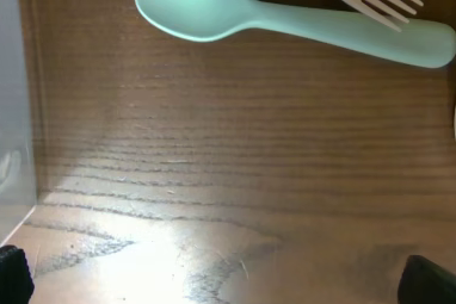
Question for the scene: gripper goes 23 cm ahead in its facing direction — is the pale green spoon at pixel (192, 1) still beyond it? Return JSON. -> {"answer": false}
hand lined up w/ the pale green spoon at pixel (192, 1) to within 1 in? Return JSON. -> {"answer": false}
